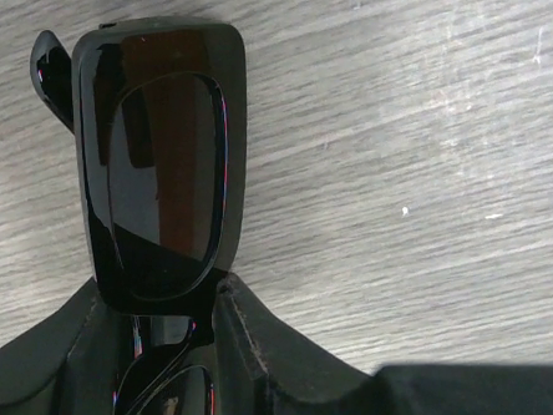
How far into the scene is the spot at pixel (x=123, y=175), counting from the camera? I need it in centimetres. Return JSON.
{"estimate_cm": 10.4}
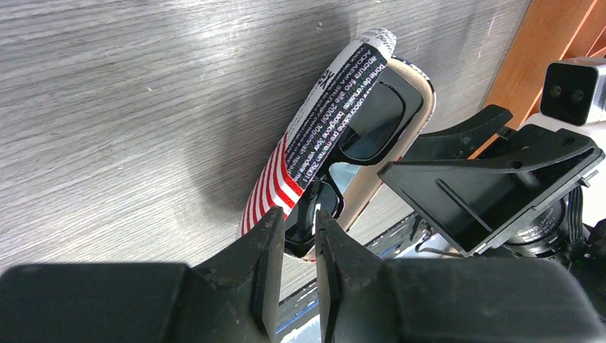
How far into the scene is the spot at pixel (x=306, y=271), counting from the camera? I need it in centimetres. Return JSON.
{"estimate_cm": 35.8}
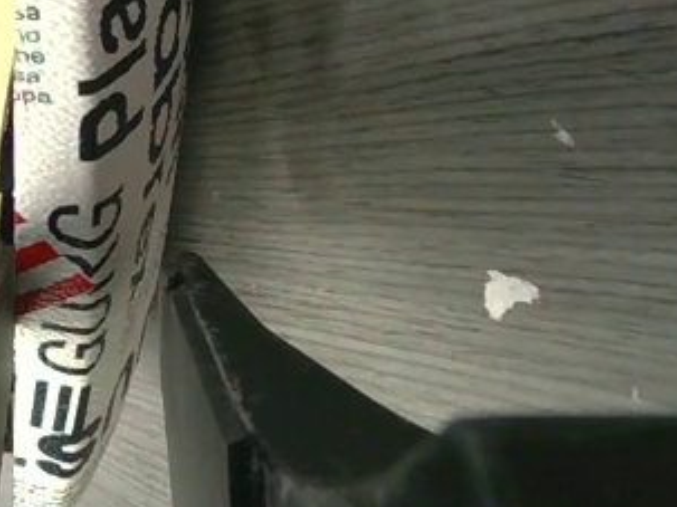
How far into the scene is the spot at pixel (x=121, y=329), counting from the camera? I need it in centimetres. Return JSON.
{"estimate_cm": 15.3}
